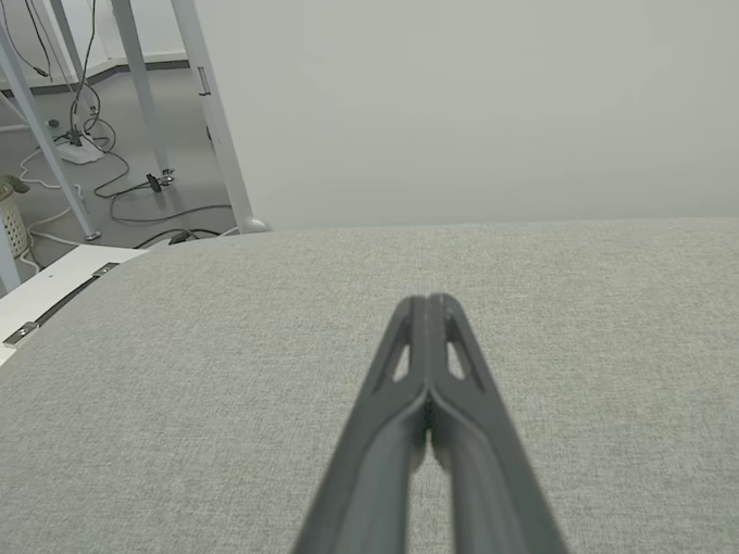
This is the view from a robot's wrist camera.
* **point (404, 65) range from camera:** 60.8cm
* **point (262, 175) depth estimate:** 73.8cm
* **range offset point (100, 158) behind point (712, 329):** 157.1cm
* **point (92, 222) rearward offset from point (135, 450):** 116.4cm
* **sensor-to-point (326, 98) distance:** 65.3cm
* **distance between point (404, 65) and point (712, 329):** 44.6cm
